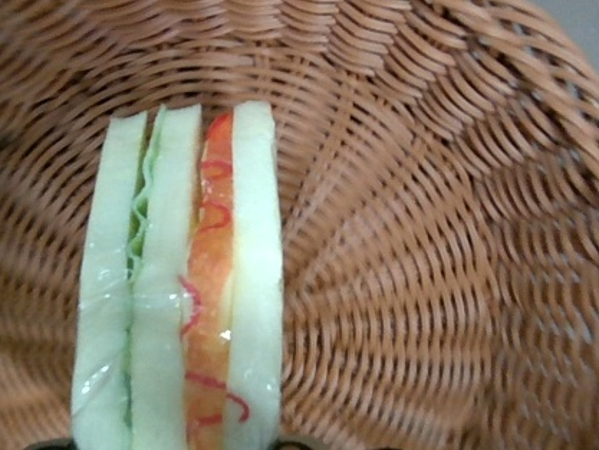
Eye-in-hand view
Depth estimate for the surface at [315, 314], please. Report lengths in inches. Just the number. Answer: 9
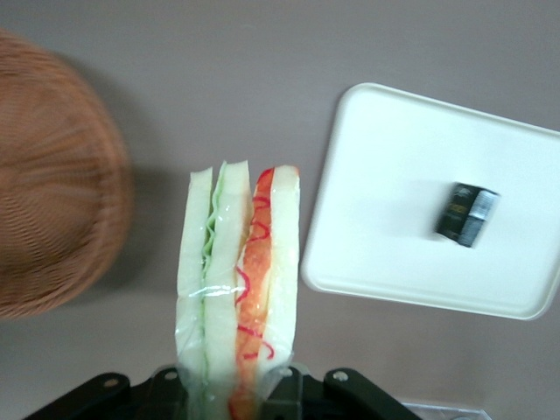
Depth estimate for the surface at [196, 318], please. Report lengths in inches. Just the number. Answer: 5
